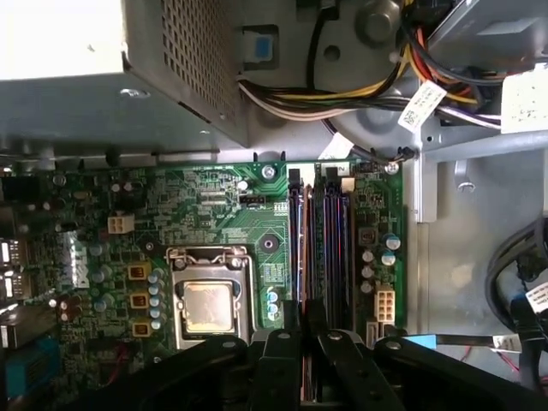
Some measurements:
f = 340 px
[request] Report the depth value at the processor at 208,306. Answer in cm. Reply in plain English.
[reply] The distance from the camera to the processor at 208,306 is 20.8 cm.
[request] please estimate depth for the power supply at 68,94
Answer in cm. Reply in plain English.
[reply] Measured from the camera, the power supply at 68,94 is 7.4 cm away.
[request] How far is the motherboard at 197,205 from where the picture was taken in cm? Reply in plain English.
[reply] The motherboard at 197,205 sits 20.8 cm from the camera.
[request] Measure how much further back the spot at 492,185 is relative to the spot at 492,92. Answer in cm. Reply in plain English.
[reply] The spot at 492,185 sits deeper in the scene than the spot at 492,92, by 3.3 cm.
[request] How far does the camera sit from the spot at 382,127 in cm? Reply in plain English.
[reply] The z-distance from the camera to the spot at 382,127 is 20.8 cm.
[request] How far does the camera sit from the spot at 393,54 in cm? Reply in plain English.
[reply] In camera coordinates, the spot at 393,54 has a depth of 17.7 cm.
